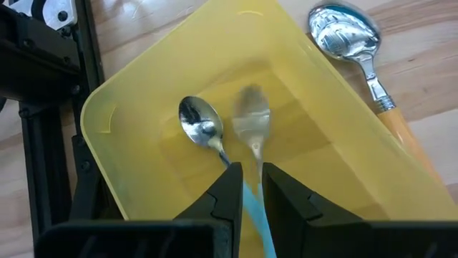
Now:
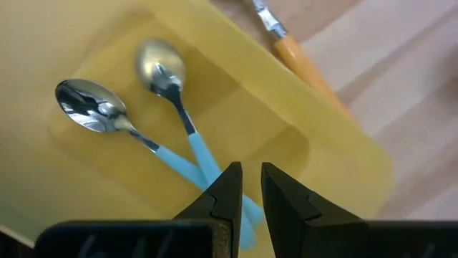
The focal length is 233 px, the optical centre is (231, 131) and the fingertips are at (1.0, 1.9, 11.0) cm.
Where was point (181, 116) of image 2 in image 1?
[257, 159]
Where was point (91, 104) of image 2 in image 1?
[197, 120]
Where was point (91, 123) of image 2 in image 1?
[192, 135]
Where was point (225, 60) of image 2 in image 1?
[321, 117]
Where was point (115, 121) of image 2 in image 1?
[210, 139]
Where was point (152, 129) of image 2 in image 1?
[237, 159]
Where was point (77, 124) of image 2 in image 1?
[184, 132]
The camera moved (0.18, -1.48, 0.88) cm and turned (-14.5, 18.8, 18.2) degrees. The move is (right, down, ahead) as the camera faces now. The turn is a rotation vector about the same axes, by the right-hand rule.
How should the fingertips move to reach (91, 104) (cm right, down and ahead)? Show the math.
In image 1: (197, 120)
Lens distortion: small
Without the rotation = (197, 120) rotated by (14.5, -18.8, -18.2) degrees = (97, 81)
Disparity in y = 81 − 104 = -23 px
Pixels from centre = 81 − 131 = -50 px
Depth = (focal length × move down − pixels from centre × move ahead) ÷ disparity = (233 × (-1.48) − (-50) × 0.88) ÷ (-23) = (-344.84 − (-44)) ÷ (-23) = -300.84 ÷ (-23) = 13.1 cm
Right of the camera = (x − centre x) × depth ÷ focal length = (91 − 231) × 13.1 ÷ 233 = -7.9 cm
Down from the camera = (y − centre y) × depth ÷ focal length = (104 − 131) × 13.1 ÷ 233 = -1.5 cm
Offset = (right, down, depth) − fingertips = (-7.9, -1.5, 13.1) − (1.0, 1.9, 11.0) = (-8.9, -3.4, 2.1) cm
Is that point where the fingertips would close? no
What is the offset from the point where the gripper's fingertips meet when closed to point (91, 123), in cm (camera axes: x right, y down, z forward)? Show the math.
In image 1: (192, 135)
Lens distortion: small
Without the rotation = (192, 135) rotated by (14.5, -18.8, -18.2) degrees = (98, 100)
Disparity in y = 100 − 123 = -23 px
Pixels from centre = 100 − 131 = -31 px
Depth = (focal length × move down − pixels from centre × move ahead) ÷ disparity = (233 × (-1.48) − (-31) × 0.88) ÷ (-23) = (-344.84 − (-27.28)) ÷ (-23) = -317.56 ÷ (-23) = 13.8 cm
Right of the camera = (x − centre x) × depth ÷ focal length = (91 − 231) × 13.8 ÷ 233 = -8.3 cm
Down from the camera = (y − centre y) × depth ÷ focal length = (123 − 131) × 13.8 ÷ 233 = -0.5 cm
Offset = (right, down, depth) − fingertips = (-8.3, -0.5, 13.8) − (1.0, 1.9, 11.0) = (-9.3, -2.4, 2.8) cm
Is that point where the fingertips would close? no
